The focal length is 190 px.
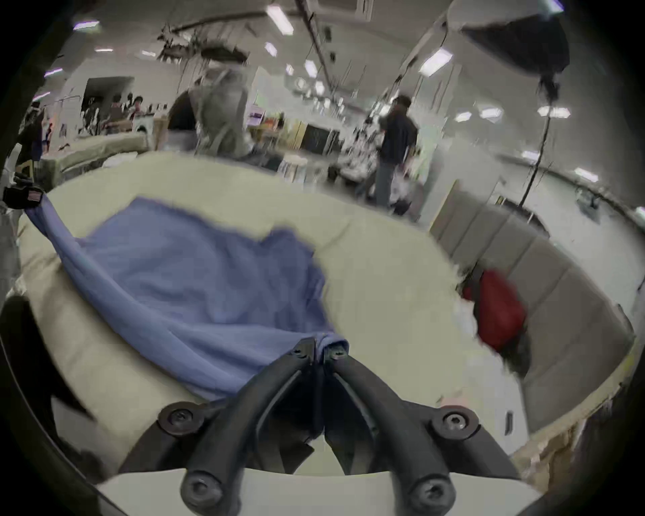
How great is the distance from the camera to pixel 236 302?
0.267 m

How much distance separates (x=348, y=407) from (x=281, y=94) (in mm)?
7737

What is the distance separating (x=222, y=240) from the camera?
1.180 feet

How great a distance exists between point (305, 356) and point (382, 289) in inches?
14.62

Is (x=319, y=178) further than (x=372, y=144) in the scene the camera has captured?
Yes

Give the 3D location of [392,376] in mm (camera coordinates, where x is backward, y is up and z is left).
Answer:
(-248, -183, -108)

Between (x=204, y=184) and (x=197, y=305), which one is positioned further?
(x=204, y=184)

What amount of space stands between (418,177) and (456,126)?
433.5cm

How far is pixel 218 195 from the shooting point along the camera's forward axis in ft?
1.887

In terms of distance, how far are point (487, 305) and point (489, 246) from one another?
0.952 feet

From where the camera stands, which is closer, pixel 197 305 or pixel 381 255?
pixel 197 305

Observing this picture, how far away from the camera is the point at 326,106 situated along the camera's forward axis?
5.649 metres

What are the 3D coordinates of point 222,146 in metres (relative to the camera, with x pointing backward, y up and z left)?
(-1.072, 0.779, 0.695)

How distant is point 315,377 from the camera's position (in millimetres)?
86

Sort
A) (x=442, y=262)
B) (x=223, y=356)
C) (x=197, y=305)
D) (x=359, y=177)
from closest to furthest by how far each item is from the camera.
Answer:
(x=223, y=356), (x=197, y=305), (x=442, y=262), (x=359, y=177)

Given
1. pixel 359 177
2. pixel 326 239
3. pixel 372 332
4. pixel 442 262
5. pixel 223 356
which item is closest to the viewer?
pixel 223 356

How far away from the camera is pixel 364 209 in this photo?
3.107 ft

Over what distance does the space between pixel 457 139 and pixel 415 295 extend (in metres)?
2.971

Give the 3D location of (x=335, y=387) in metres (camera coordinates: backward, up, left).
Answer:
(-0.074, -0.058, -0.006)

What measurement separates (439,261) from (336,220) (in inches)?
17.66

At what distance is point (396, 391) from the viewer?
0.746ft

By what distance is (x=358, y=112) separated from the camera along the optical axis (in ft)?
18.689

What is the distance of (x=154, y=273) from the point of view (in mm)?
234
